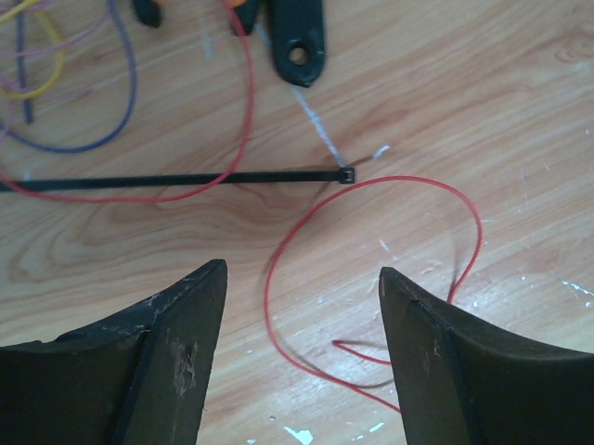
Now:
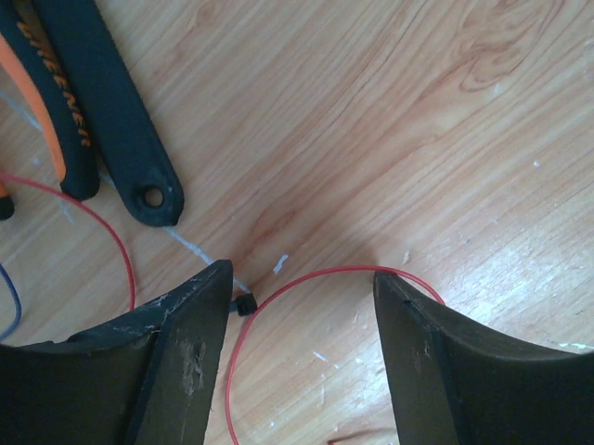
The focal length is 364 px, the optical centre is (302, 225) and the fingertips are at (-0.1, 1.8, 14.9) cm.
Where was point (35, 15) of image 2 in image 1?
out of view
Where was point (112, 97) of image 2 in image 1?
out of view
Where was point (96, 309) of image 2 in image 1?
[199, 145]
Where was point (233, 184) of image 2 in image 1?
[366, 71]
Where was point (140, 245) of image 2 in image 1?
[266, 97]
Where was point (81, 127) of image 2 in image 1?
out of view
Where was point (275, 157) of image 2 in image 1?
[407, 60]
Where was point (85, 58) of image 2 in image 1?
out of view
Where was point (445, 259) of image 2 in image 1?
[505, 187]
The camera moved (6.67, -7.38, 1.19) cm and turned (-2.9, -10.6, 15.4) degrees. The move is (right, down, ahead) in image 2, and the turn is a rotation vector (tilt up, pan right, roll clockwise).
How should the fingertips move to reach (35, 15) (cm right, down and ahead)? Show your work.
In image 1: out of view, so can't triangulate
Depth ~ 12.9 cm
Right of the camera ~ -9.6 cm
Down from the camera ~ -7.6 cm
Offset = (right, down, depth) - fingertips = (-9.6, -7.6, 12.9) - (-0.1, 1.8, 14.9) = (-9.5, -9.4, -2.0) cm
If I closed now, would that point be between the fingertips? no
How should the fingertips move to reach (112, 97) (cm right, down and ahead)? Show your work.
In image 1: out of view, so can't triangulate
Depth ~ 13.4 cm
Right of the camera = (x - centre x) * depth / focal length = (112 - 302) * 13.4 / 364 = -7.0 cm
Down from the camera = (y - centre y) * depth / focal length = (97 - 225) * 13.4 / 364 = -4.7 cm
Offset = (right, down, depth) - fingertips = (-7.0, -4.7, 13.4) - (-0.1, 1.8, 14.9) = (-6.9, -6.5, -1.5) cm
If I closed now, would that point be between the fingertips? no
